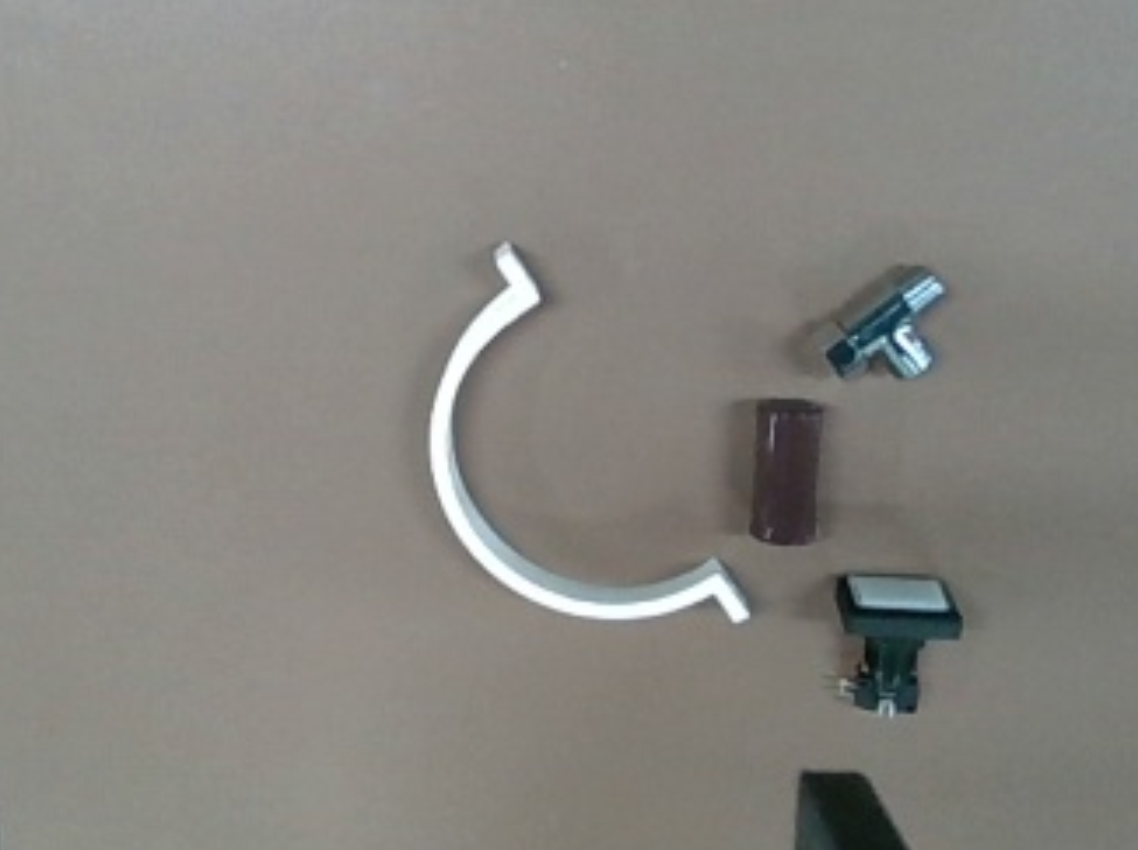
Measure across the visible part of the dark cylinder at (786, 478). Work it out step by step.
Actual span ~ 6.4 cm
Edges: (782, 544), (791, 401)
Span in the image = sqrt((791 - 782)**2 + (544 - 401)**2) = 143 px
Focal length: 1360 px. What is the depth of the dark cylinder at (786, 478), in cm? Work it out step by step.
Distance = focal length * actual span / span in the image = 1360 * 6.4 / 143 = 60.9 cm
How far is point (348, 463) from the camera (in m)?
0.635
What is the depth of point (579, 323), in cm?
61.4
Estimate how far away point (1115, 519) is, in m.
0.610
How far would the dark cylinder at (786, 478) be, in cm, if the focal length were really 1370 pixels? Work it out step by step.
Distance = focal length * actual span / span in the image = 1370 * 6.4 / 143 = 61.3 cm
